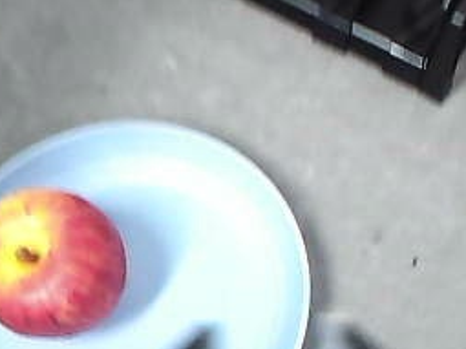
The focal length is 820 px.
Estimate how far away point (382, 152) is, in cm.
48.6
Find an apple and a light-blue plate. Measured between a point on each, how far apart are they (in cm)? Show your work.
Apple: pixel (48, 258), depth: about 38.3 cm
Light-blue plate: pixel (214, 242), depth: about 46.1 cm
Offset across the image: about 7.1 cm
Depth offset = 46.1 - 38.3 = 7.8 cm
Straight-line distance = sqrt(offset across the image^2 + depth offset^2) = sqrt(7.1^2 + 7.8^2) = 10.5 cm
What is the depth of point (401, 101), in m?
0.500
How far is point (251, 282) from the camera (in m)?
0.444
